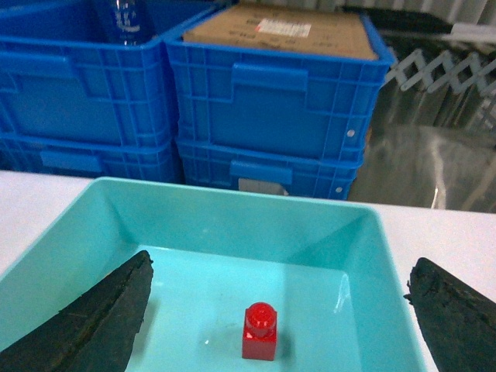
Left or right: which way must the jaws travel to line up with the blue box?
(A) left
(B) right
A
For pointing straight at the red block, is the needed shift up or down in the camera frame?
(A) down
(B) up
A
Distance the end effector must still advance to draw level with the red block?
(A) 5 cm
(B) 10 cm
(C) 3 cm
B
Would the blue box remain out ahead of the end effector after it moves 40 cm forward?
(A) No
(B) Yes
A
